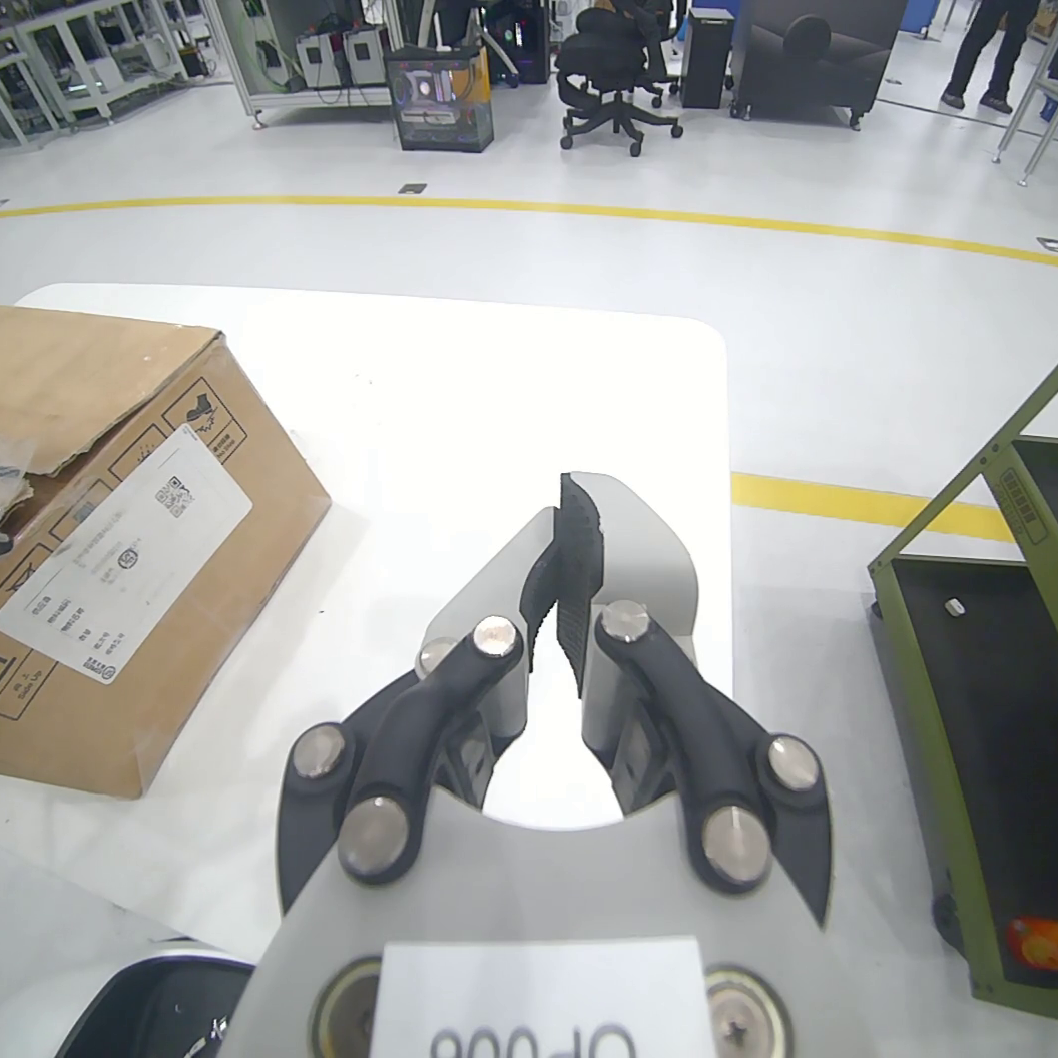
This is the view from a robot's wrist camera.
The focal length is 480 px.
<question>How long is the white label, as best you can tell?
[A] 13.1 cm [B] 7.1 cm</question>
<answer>A</answer>
